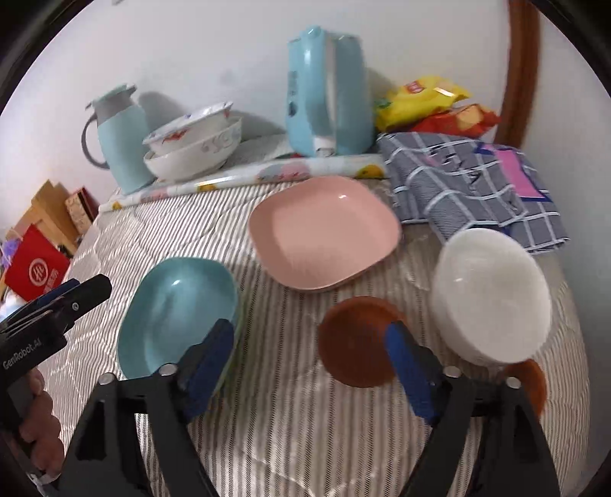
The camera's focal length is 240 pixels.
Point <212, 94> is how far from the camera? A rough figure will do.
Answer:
Around 0.37 m.
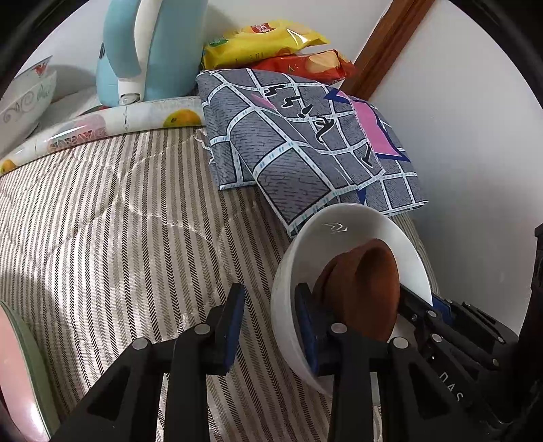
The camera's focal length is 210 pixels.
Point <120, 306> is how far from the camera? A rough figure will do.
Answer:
Around 0.10 m.
